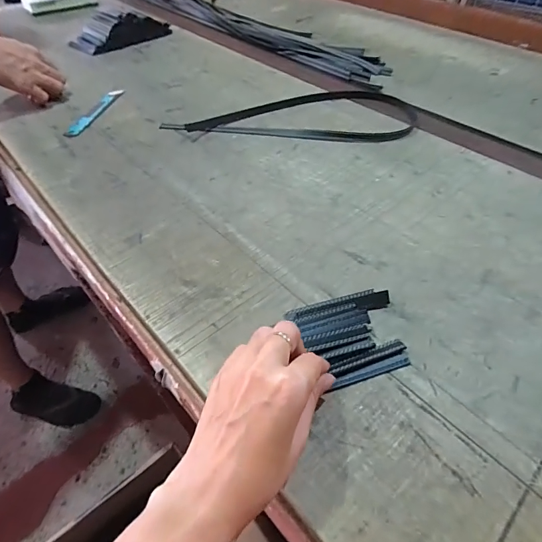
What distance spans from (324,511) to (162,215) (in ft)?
1.120

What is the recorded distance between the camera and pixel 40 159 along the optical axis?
1.718 ft

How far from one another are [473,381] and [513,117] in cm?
55.9

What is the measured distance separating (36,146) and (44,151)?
22mm

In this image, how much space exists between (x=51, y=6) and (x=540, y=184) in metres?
1.258

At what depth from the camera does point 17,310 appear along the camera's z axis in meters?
1.221

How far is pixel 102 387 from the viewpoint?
1.180m

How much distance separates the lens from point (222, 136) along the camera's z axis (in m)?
0.568

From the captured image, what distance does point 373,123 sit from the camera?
1.959 ft

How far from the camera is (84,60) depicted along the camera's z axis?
0.786m

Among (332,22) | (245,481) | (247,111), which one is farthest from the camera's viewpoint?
(332,22)

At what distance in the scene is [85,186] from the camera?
48.6cm

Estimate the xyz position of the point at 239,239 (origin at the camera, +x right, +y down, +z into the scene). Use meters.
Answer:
(-0.036, -0.035, 0.420)

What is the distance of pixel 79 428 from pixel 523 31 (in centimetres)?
171.8

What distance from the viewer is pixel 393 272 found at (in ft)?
1.280

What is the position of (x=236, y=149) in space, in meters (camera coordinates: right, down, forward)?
(-0.051, -0.180, 0.548)

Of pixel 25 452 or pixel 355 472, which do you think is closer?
pixel 355 472

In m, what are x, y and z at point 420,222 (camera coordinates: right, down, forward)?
(0.177, -0.058, 0.442)

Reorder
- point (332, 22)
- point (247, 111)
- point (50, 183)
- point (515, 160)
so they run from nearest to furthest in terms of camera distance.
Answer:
point (50, 183), point (515, 160), point (247, 111), point (332, 22)

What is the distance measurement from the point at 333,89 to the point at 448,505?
2.165 ft

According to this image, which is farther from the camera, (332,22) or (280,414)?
(332,22)

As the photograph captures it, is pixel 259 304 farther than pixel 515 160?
No

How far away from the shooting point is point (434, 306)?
36.4 centimetres
